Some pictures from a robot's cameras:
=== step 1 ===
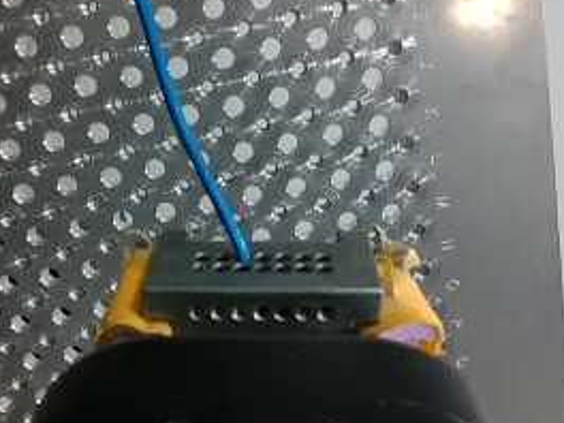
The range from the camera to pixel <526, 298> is thirty-three centimetres.
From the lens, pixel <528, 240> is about thirty-two centimetres away.
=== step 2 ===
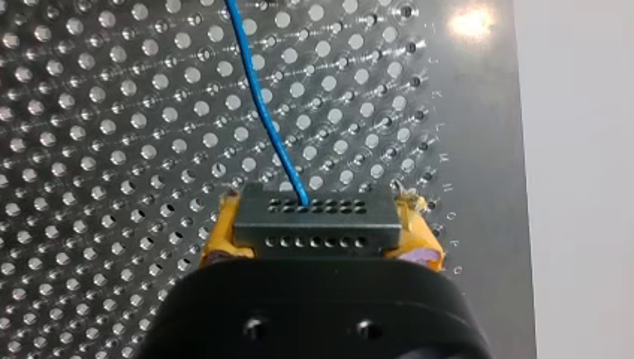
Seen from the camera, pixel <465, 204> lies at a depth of thirty-two centimetres.
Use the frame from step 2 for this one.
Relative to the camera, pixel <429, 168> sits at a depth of thirty-two centimetres.
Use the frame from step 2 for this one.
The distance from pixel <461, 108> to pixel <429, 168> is five centimetres.
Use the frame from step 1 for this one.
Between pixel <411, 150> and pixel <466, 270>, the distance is seven centimetres.
